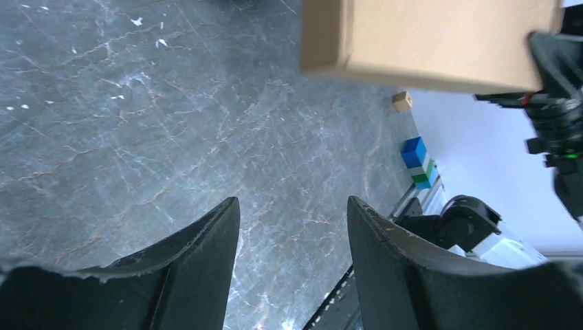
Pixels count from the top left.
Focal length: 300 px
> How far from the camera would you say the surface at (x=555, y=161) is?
Its depth is about 38.3 cm.
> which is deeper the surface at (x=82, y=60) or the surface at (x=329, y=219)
That's the surface at (x=329, y=219).
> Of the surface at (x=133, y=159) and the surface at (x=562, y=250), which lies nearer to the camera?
The surface at (x=133, y=159).
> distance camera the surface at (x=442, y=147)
It's 76.3 cm away.
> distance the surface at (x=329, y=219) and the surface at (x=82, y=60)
Estimated: 31.6 cm.
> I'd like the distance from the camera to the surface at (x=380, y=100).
Close to 61.3 cm.
